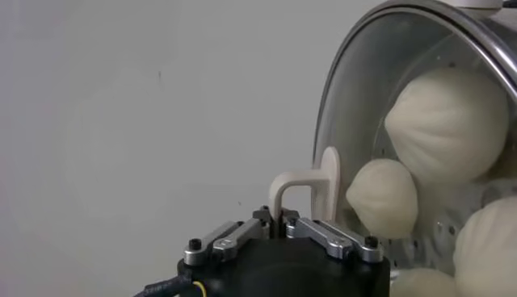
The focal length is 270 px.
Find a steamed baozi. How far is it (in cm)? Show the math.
Location: (381, 193)
Edge pixels: (364, 166), (409, 234)
Apparent size = √((409 - 364)² + (234 - 166)²) = 82 px
Actual size ≈ 7.5 cm
Depth = focal length × actual size / apparent size = 270 × 7.5 / 82 = 24.7 cm
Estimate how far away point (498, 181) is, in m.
0.162
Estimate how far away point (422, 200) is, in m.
0.233
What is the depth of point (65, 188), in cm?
49.5
